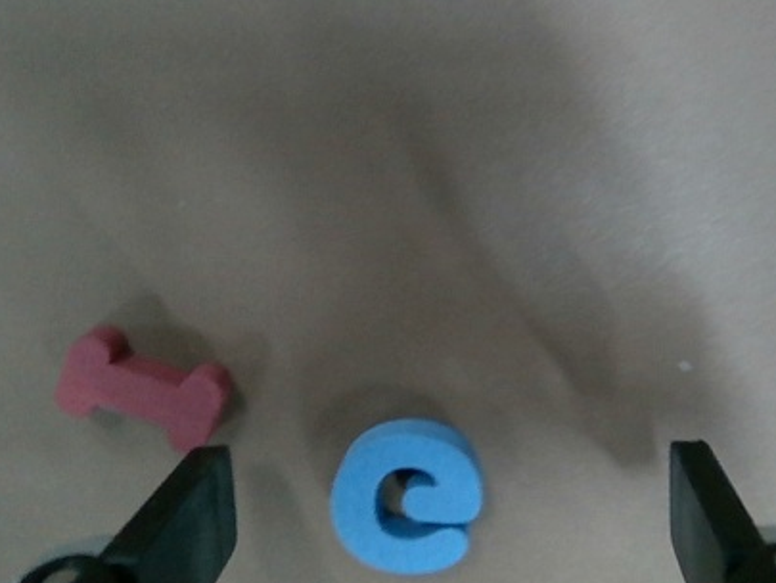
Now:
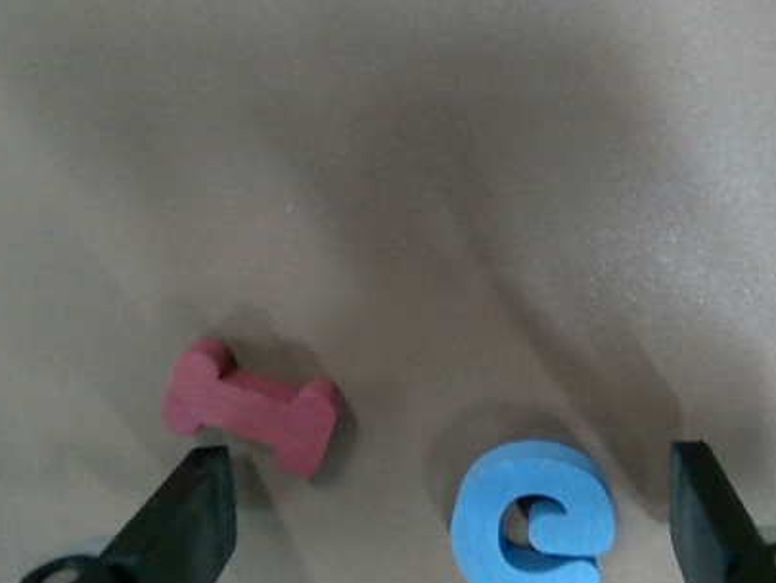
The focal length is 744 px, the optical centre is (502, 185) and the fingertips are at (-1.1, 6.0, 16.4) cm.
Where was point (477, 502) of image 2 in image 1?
[355, 475]
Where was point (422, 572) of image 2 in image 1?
[301, 540]
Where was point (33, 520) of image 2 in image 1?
out of view
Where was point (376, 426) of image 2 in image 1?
[261, 405]
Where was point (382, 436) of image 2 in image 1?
[266, 414]
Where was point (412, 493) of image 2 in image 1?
[294, 467]
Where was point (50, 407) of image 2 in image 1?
out of view
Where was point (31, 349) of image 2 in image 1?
out of view
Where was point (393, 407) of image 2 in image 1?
[280, 387]
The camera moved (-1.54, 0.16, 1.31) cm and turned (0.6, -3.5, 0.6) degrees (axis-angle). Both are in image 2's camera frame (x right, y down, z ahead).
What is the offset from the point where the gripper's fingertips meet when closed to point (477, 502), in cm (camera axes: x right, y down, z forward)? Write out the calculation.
Match in image 1: (355, 475)
Lens distortion: small
With the camera's turn undone = (355, 475) rotated by (-0.6, 3.5, -0.6) degrees = (404, 482)
Parallax in x = 404 − 477 = -73 px
Pixels from centre = 404 − 502 = -98 px
Depth = (focal length × move right − pixels from centre × move ahead) ÷ parallax = (744 × (-1.54) − (-98) × 1.31) ÷ (-73) = (-1145.76 − (-128.38)) ÷ (-73) = -1017.38 ÷ (-73) = 13.9 cm
Right of the camera = (x − centre x) × depth ÷ focal length = (477 − 502) × 13.9 ÷ 744 = -0.5 cm
Down from the camera = (y − centre y) × depth ÷ focal length = (502 − 185) × 13.9 ÷ 744 = 5.9 cm
Offset = (right, down, depth) − fingertips = (-0.5, 5.9, 13.9) − (-1.1, 6.0, 16.4) = (0.6, -0.1, -2.5) cm
Is that point where the fingertips would close? yes
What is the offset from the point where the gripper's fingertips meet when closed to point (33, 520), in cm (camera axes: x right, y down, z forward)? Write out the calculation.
Match in image 1: out of view, so can't triangulate
Depth by eye ≈ 14.8 cm
Right of the camera ≈ -9.5 cm
Down from the camera ≈ 6.8 cm
Offset = (right, down, depth) − fingertips = (-9.5, 6.8, 14.8) − (-1.1, 6.0, 16.4) = (-8.4, 0.8, -1.6) cm
Is that point where the fingertips would close? no
